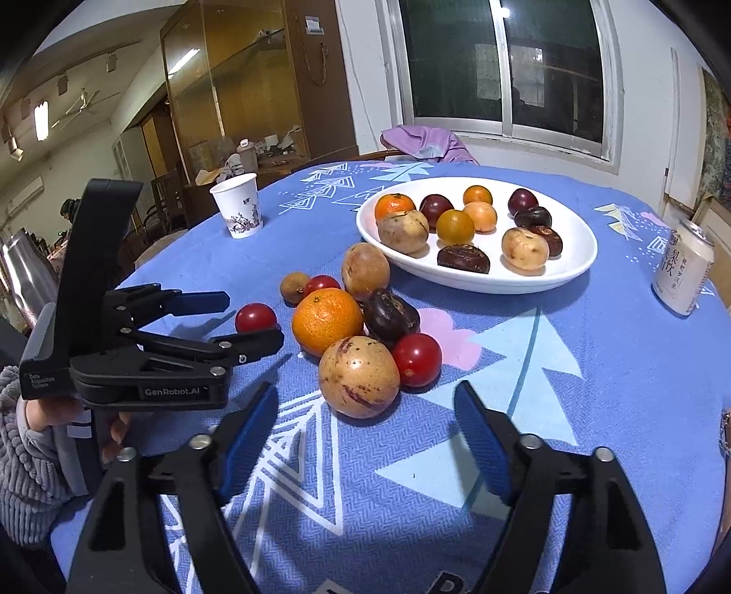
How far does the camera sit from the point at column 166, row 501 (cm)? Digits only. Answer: 10.9
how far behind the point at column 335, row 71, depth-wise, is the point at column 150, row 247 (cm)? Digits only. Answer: 45.9
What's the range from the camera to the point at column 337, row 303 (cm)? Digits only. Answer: 17.4
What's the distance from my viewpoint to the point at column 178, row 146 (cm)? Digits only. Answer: 144.9
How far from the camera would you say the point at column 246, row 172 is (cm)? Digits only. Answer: 120.8
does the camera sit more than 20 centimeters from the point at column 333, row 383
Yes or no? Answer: no
